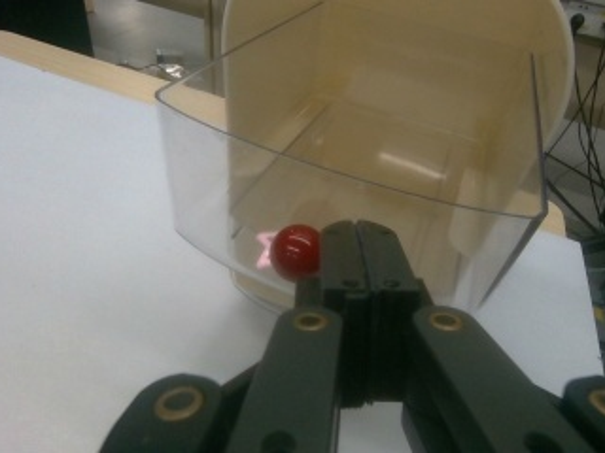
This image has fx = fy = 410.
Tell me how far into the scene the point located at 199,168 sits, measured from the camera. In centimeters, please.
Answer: about 13.3 centimetres
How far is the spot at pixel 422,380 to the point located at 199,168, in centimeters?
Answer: about 9.5 centimetres
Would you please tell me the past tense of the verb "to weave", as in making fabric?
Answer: Wove
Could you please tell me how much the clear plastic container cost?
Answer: Sorry, the photo can't show that.
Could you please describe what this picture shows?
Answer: A dark gripper is next to a shiny red ball in front of a container with a clear curved front and a cream-coloured back, on a white surface.
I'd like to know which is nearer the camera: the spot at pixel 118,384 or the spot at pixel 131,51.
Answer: the spot at pixel 118,384
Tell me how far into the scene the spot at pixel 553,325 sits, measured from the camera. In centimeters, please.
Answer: about 29.1 centimetres
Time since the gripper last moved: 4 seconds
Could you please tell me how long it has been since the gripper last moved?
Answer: 4 seconds
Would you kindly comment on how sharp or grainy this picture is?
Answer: The picture is rather soft and slightly grainy, with limited fine detail.
